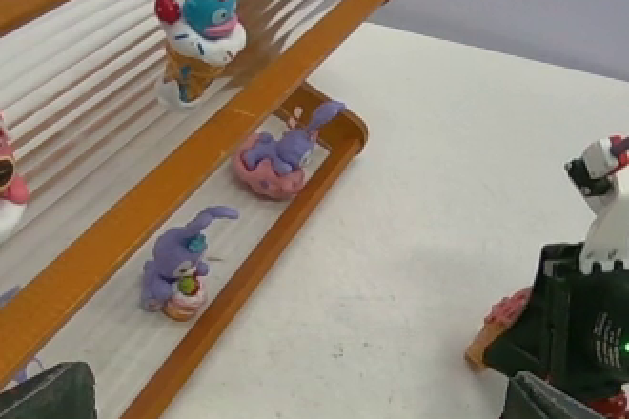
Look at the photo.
Reading the photo left to right like a line of English text, do you come to the purple bunny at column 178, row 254 before or after the photo's centre?
before
If you were aiming the camera, would you swing it left or right to put the purple bunny dead centre?
left
